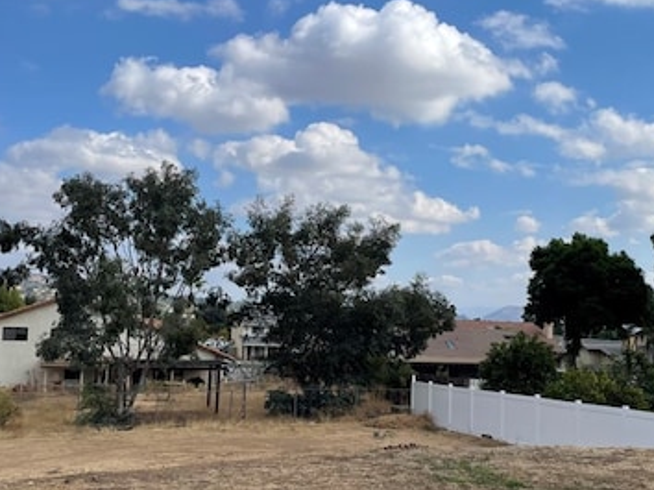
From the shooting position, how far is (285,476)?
384 inches

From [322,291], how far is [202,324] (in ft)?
15.3

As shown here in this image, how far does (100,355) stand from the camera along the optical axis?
26.8 m

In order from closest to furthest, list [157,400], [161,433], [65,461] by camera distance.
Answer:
[65,461], [161,433], [157,400]

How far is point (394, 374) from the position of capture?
3165 centimetres

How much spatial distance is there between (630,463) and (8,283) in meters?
23.7

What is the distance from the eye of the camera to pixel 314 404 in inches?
1173

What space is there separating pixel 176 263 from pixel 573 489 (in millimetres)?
21384

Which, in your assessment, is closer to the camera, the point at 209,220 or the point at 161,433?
the point at 161,433

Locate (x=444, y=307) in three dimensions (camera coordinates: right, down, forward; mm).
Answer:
(4861, 2608, 32269)

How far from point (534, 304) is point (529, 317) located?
176 cm

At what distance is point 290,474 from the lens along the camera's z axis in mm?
9926

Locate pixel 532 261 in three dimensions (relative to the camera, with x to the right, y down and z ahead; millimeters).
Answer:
(13298, 1090, 50201)

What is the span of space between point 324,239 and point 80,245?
897 centimetres

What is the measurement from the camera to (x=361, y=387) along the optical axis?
30411 mm

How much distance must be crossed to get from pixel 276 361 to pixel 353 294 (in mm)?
4036

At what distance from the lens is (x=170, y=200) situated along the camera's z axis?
27.7 m

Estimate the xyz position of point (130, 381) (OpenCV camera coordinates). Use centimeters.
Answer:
(-710, 496, 2861)

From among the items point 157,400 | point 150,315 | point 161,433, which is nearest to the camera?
point 161,433

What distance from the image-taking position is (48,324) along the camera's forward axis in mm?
45798

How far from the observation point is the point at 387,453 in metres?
12.4

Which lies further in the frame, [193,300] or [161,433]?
[193,300]

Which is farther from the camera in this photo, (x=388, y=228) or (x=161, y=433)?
(x=388, y=228)
